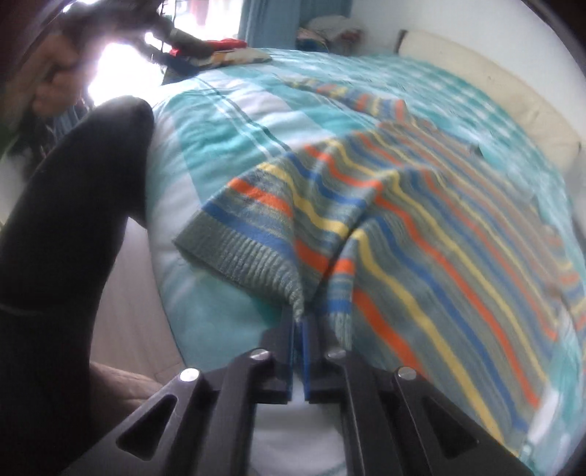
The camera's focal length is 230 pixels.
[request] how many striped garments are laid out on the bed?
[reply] There is one striped garment on the bed.
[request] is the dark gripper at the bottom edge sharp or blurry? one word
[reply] Blurry
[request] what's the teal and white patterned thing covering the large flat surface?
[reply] a bed sheet
[request] Is the point at (260,99) located more distant from the camera compared to the striped sweater located at (421,227)? Yes or no?
[reply] yes
